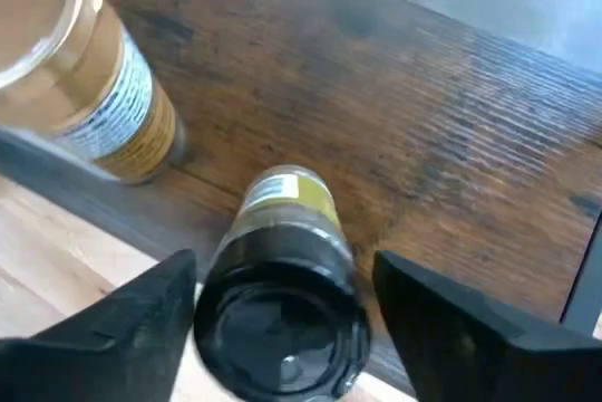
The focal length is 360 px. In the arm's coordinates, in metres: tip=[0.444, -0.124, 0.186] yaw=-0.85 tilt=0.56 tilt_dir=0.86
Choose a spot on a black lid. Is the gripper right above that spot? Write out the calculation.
Black lid: at (281, 324)
Spot straight below the gripper: (288, 264)
Gap right in the picture ≈ -0.003 m
Gap up in the picture ≈ -0.015 m
Picture right, in the arm's axes = (cos(yaw), sin(yaw)) = (cos(-0.85), sin(-0.85)) = (0.660, -0.751)
Picture up, in the arm's axes = (-sin(yaw), cos(yaw)) = (0.751, 0.660)
Move = gap right × picture right + gap up × picture up = -0.003 × (0.660, -0.751) + (-0.015) × (0.751, 0.660) = (-0.013, -0.008) m
Goal = tip + move = (0.444, -0.124) + (-0.013, -0.008) = (0.431, -0.132) m
Distance to move = √((-0.013)² + (-0.008)²) = 0.015 m
Lined up (within 0.02 m)? 0.015 < 0.02, so yes
